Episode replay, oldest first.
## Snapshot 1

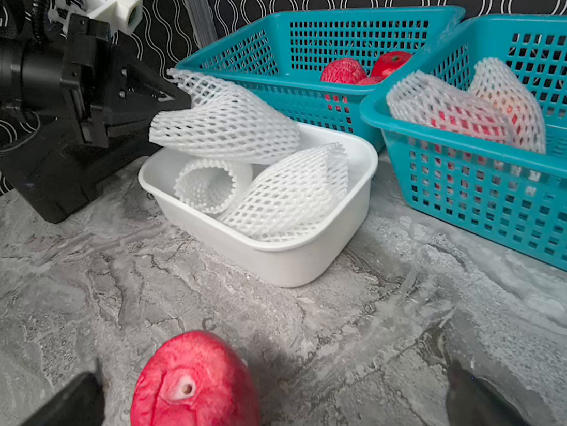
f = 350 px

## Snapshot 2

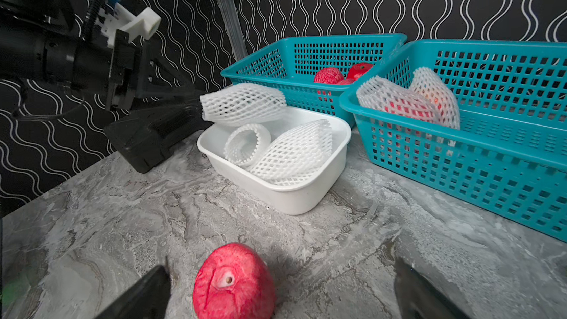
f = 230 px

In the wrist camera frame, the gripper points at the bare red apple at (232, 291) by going down.
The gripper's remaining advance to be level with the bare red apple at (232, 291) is 5.9 cm.
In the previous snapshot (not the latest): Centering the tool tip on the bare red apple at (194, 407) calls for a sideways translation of 4.6 cm to the left.
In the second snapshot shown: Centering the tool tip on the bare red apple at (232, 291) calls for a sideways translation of 4.5 cm to the left.
